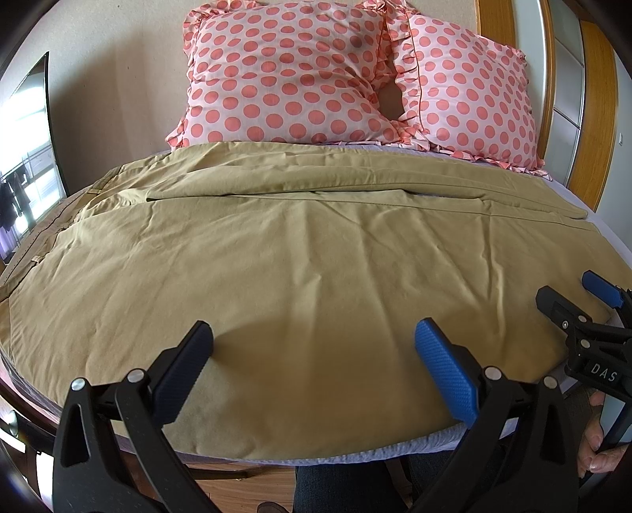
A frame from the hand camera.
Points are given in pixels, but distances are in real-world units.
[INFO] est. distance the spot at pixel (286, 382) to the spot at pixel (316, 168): 0.193 m.
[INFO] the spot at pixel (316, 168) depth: 0.225 m.
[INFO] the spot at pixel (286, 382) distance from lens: 0.094 m.
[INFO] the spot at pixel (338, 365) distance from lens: 0.100 m.
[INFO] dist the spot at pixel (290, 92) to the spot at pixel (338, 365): 0.431 m.
